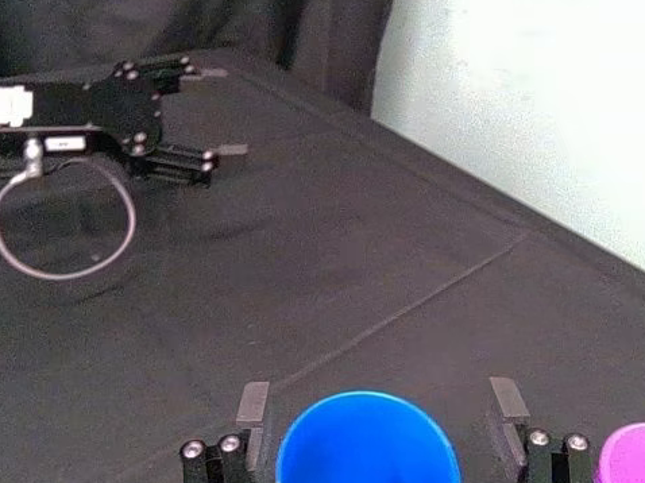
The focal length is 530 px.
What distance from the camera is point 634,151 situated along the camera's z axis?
0.65 metres

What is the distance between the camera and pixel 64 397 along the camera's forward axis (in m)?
0.32

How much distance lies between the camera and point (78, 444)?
29.2cm

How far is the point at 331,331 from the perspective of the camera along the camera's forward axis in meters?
0.36

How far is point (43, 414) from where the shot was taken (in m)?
0.30

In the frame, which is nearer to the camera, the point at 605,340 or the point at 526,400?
the point at 526,400

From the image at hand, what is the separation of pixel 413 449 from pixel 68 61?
29.75 inches

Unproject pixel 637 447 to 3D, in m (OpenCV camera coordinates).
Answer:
(0.136, 0.089, 0.223)

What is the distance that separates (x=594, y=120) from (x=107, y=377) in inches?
25.78

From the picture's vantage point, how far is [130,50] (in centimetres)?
77.0

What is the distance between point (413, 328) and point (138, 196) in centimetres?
27.6

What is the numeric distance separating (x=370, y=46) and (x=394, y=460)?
2.294 feet

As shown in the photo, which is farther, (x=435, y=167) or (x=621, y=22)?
(x=621, y=22)

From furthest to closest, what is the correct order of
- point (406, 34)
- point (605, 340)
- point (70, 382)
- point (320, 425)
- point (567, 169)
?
point (406, 34) → point (567, 169) → point (605, 340) → point (70, 382) → point (320, 425)

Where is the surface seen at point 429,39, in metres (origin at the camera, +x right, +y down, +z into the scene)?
(0.179, -0.338, 0.872)

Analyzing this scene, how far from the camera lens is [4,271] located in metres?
0.40

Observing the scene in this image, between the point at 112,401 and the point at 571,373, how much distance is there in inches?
11.30

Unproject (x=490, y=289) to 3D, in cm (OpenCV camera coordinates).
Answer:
(13.0, 3.7, 40.7)

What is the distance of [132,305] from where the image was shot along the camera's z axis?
37.6 centimetres

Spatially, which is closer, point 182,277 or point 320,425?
point 320,425

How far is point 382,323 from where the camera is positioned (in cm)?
37.3

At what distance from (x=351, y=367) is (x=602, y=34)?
563 millimetres

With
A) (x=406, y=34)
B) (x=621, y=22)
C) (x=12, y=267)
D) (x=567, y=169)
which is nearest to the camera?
(x=12, y=267)
